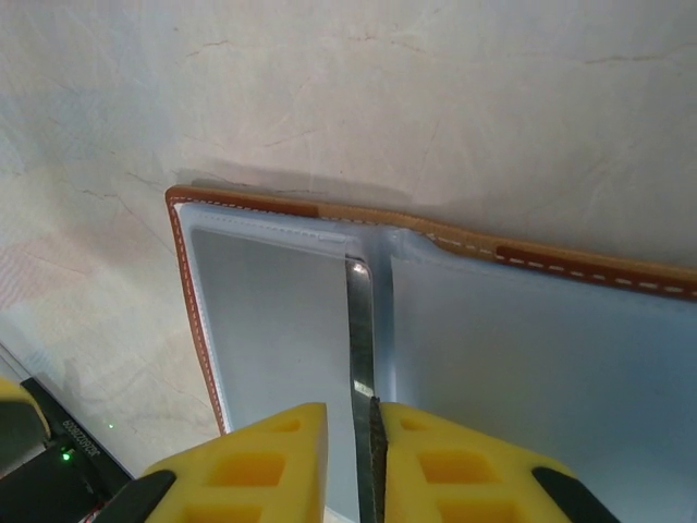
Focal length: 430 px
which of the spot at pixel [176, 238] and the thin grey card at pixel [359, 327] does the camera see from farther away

The spot at pixel [176, 238] lies farther out.

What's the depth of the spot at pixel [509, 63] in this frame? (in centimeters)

6.8 cm from the camera.

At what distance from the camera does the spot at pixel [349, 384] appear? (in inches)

4.0 in from the camera.

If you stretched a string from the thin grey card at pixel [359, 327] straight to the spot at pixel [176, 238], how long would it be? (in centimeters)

Roughly 6.4 cm in a straight line.

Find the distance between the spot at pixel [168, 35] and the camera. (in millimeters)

Maybe 111 mm.

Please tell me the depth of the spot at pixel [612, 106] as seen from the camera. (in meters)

Roughly 0.062 m from the viewpoint.

